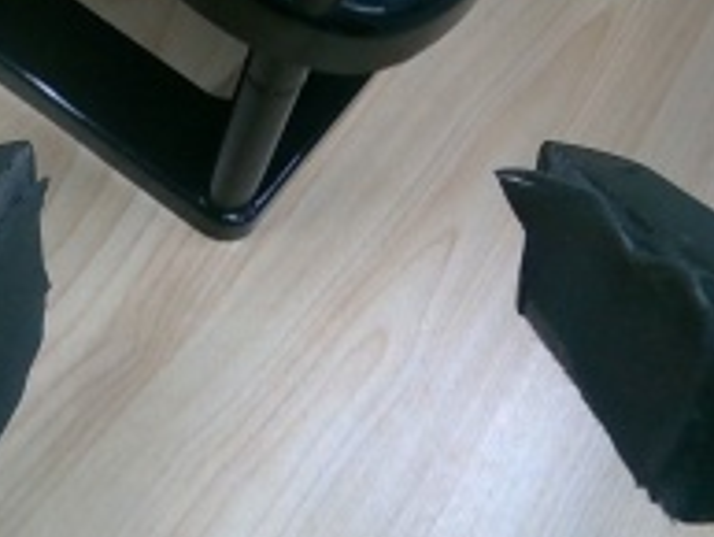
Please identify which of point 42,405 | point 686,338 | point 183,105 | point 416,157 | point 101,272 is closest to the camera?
point 686,338

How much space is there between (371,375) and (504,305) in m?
0.06

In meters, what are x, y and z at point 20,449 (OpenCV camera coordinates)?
(-0.094, 0.051, 0.216)

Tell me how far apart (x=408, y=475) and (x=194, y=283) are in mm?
88

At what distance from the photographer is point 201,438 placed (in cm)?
23.5

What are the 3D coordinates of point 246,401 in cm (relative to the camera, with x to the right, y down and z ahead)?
(-3.4, 4.0, 24.4)

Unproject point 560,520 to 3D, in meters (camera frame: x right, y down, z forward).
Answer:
(0.060, 0.076, 0.263)

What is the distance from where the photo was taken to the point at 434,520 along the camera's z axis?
0.819 feet

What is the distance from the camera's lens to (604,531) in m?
0.27

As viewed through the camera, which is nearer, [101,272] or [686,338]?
[686,338]

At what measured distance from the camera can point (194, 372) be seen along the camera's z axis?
0.24m

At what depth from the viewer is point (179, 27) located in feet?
0.94

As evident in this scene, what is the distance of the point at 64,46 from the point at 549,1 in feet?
0.69

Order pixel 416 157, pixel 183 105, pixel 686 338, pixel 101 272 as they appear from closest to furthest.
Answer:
pixel 686 338 → pixel 101 272 → pixel 183 105 → pixel 416 157

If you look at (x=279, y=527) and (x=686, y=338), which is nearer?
(x=686, y=338)

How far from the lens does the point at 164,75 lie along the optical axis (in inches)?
10.54

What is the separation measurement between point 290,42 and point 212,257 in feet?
0.33

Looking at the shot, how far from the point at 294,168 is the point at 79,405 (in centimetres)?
10.5

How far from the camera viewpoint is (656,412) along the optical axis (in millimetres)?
86

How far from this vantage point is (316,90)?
28.5cm

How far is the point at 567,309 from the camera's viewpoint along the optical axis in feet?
0.33

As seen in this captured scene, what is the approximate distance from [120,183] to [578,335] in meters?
0.19

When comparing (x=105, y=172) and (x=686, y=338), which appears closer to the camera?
(x=686, y=338)
